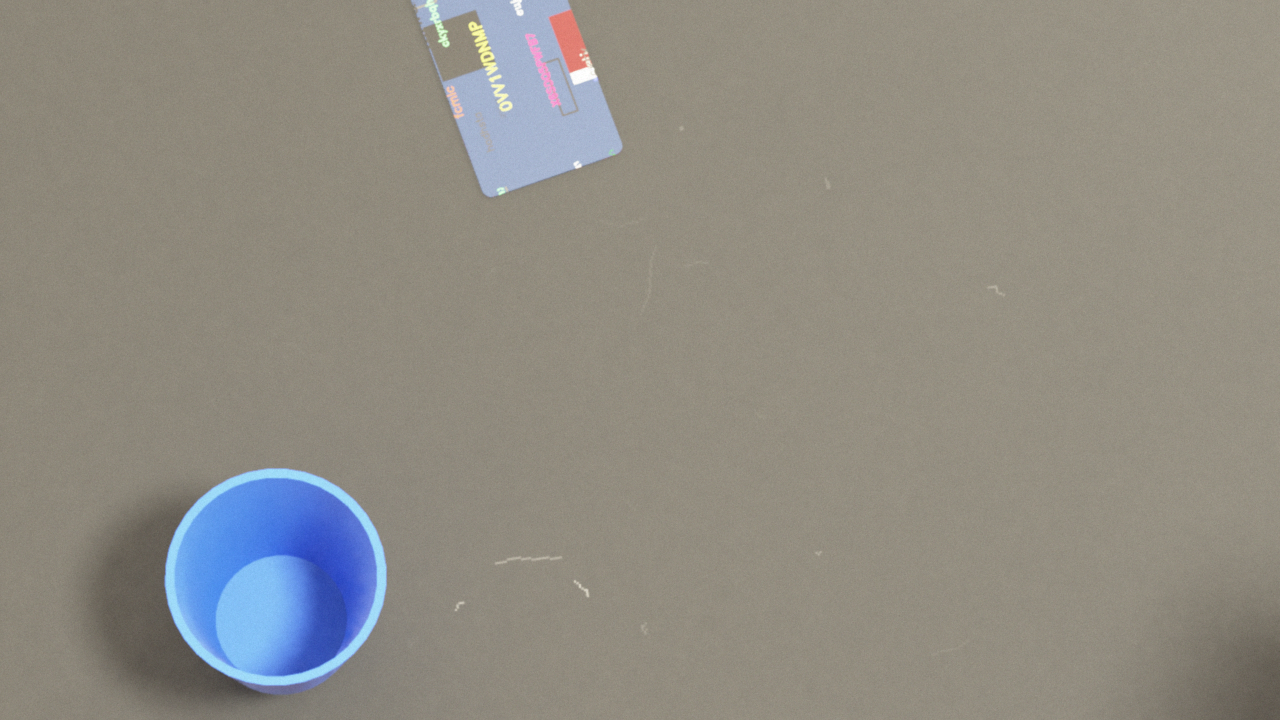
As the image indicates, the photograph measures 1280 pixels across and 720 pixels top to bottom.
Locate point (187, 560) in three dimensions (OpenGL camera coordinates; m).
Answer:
(-0.156, -0.069, -1.842)

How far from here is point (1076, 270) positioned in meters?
1.95

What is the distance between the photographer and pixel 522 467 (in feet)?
6.31

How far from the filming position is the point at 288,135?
1.95 m

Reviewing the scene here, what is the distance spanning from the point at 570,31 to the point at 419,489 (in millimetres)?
180

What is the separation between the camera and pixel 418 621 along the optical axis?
190.9cm

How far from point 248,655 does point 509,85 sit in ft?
0.76

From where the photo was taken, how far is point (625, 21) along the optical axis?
6.442 feet

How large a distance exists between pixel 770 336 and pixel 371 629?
0.21m

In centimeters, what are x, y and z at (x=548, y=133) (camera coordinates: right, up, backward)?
(-3.3, 8.3, -195.2)

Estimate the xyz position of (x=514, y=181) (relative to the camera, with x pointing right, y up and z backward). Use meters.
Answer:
(-0.046, 0.065, -1.947)

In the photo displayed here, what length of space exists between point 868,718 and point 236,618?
228 mm

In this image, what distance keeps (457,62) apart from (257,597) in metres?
0.21

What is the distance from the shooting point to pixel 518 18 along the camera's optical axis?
77.21 inches

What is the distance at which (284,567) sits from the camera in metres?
1.91

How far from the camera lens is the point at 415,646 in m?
1.91

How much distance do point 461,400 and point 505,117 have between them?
4.21 inches

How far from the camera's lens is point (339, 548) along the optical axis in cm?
187.4
